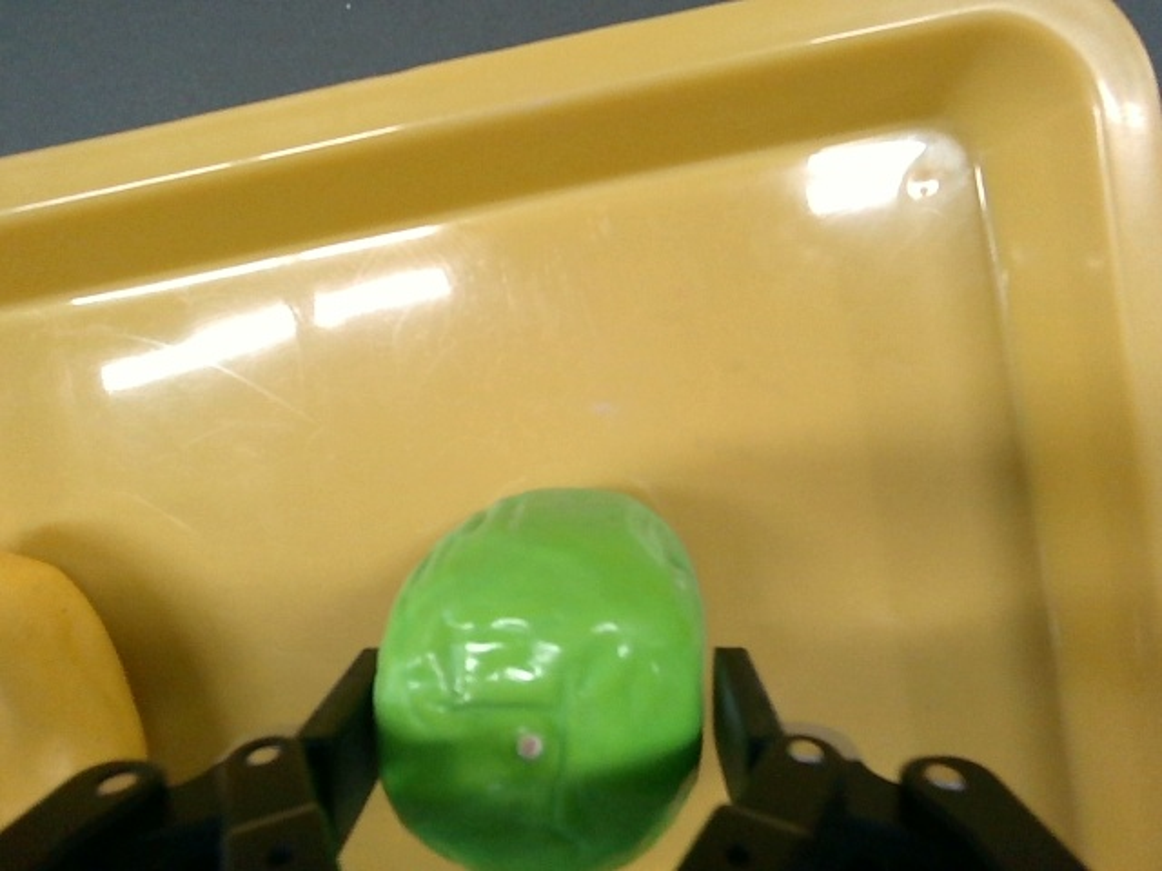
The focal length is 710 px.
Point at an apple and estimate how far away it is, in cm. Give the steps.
Location: (540, 677)
Edge pixels: (374, 679), (703, 679)
Size in the image = 703 - 374 = 329 px
True size ≈ 5.9 cm
Depth = focal length * true size / size in the image = 710 * 5.9 / 329 = 12.7 cm
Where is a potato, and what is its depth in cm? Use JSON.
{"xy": [55, 674], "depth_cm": 15.4}
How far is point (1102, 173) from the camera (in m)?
0.151
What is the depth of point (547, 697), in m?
0.117
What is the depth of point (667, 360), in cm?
18.1
